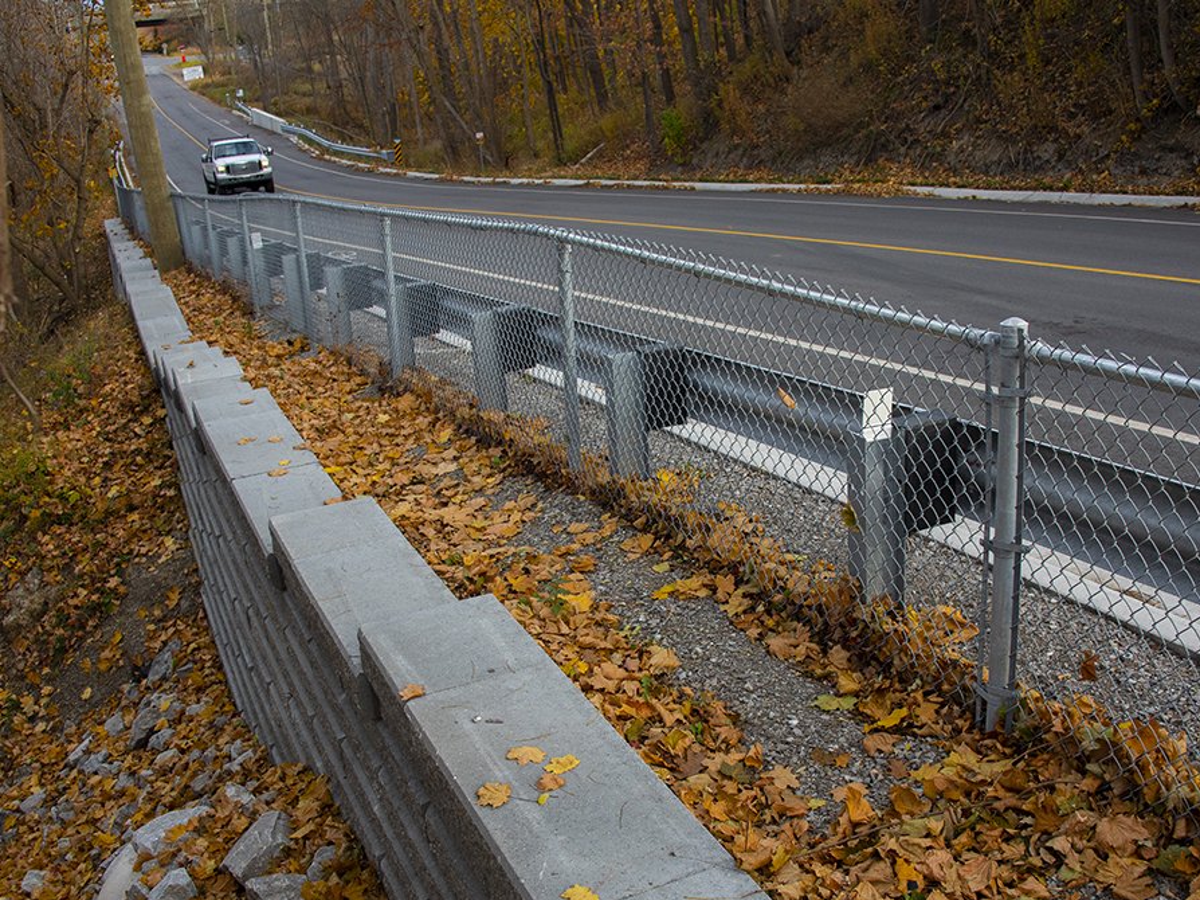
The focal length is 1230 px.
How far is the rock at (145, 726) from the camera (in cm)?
861.7
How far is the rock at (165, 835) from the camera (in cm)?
632.0
